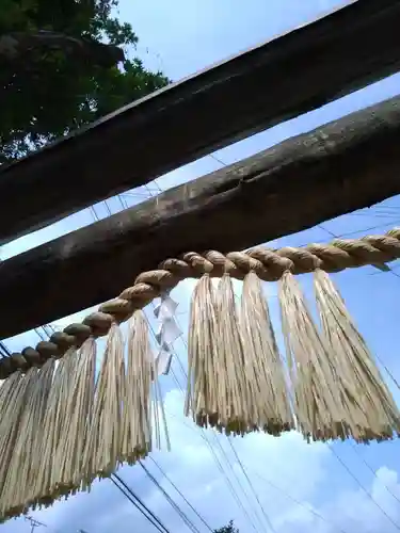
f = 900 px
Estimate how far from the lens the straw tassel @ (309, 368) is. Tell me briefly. The straw tassel @ (309, 368) appears at a camera distance of 221.9 centimetres.
